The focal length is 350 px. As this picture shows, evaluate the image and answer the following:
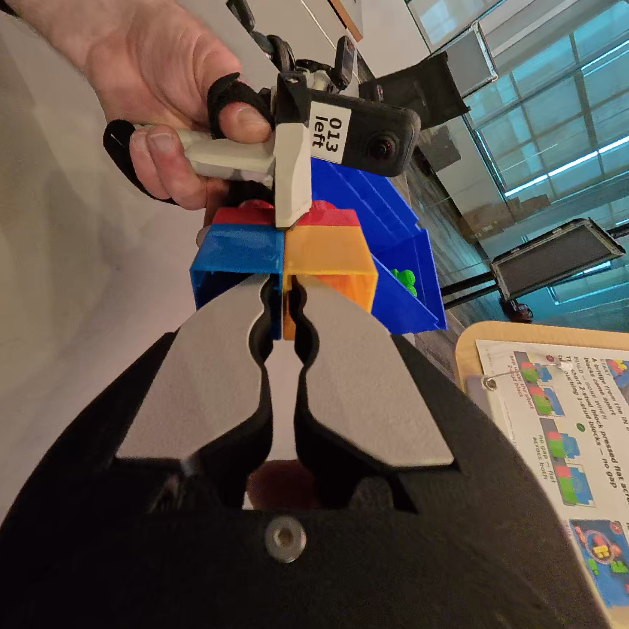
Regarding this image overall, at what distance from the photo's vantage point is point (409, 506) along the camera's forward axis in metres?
0.063

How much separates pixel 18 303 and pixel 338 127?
240mm

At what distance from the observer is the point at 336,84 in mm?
777

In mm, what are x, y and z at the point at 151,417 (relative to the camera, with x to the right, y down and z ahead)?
(-35, 21, 70)

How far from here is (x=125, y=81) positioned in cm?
18.8

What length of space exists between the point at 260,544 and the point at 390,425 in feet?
0.112

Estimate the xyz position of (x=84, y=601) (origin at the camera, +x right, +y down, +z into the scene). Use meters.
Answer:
(-0.030, 0.036, 0.043)

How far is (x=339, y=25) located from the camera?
1477 millimetres

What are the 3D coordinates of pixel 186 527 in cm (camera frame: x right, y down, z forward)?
(-1.9, 3.1, 5.1)

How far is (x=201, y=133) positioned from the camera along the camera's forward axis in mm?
194

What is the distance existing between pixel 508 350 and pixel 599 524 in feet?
0.452

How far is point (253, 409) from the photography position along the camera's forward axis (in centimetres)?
7.4

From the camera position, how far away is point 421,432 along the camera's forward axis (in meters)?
0.074

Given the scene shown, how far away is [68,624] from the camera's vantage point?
42 mm

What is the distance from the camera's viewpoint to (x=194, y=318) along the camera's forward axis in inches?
3.85
